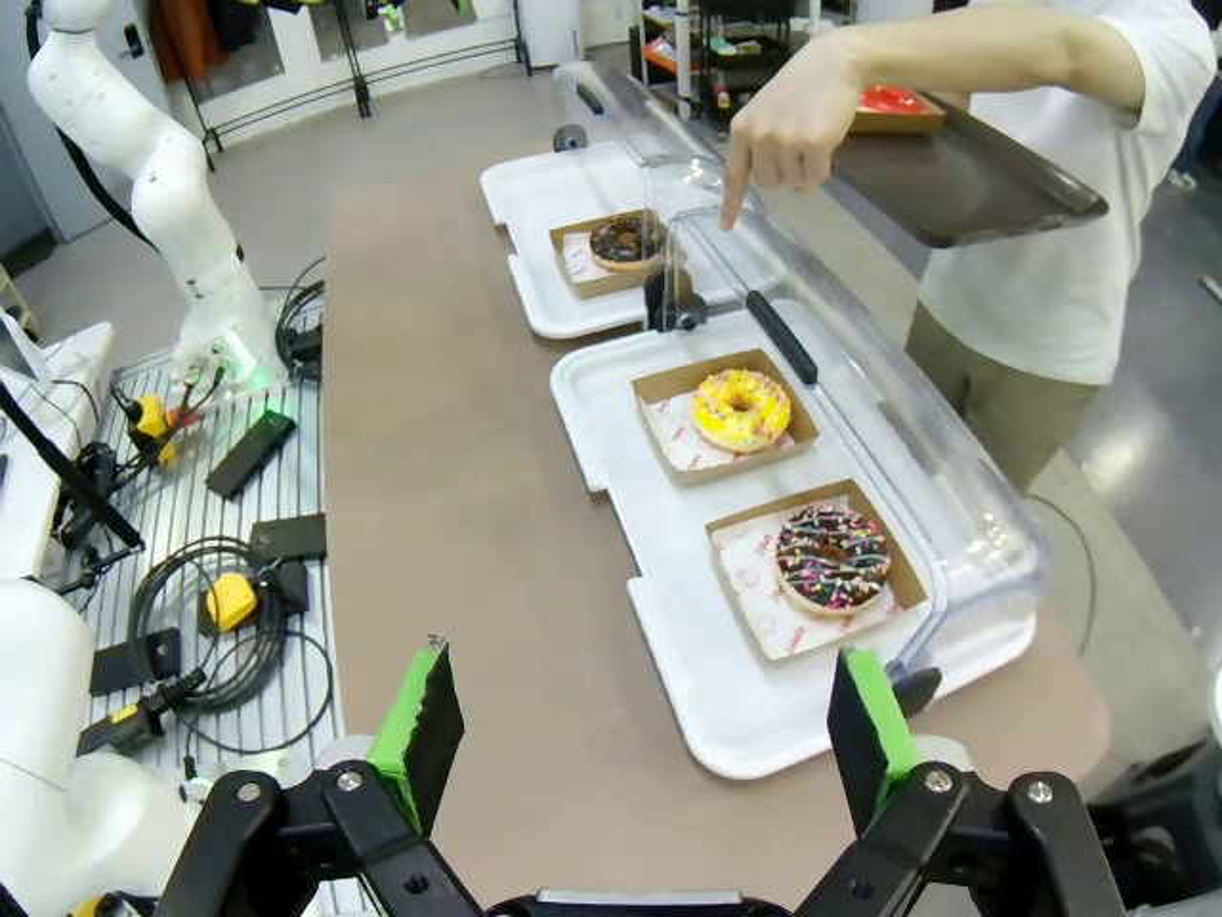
For reaching the white tray at column 753, row 715, does the yellow donut go up or down in the picture? down
With respect to the picture, does the cardboard box at column 694, row 459 head down or up to reach the white tray at column 753, row 715? down
The spot occupied by the brown paper box at column 659, row 386 is where the white tray at column 753, row 715 needs to end up; what move in the camera's left/right, up/down and forward/back directions gets it there? I need it in mm. 57 millimetres left; 264 millimetres up; 200 millimetres forward
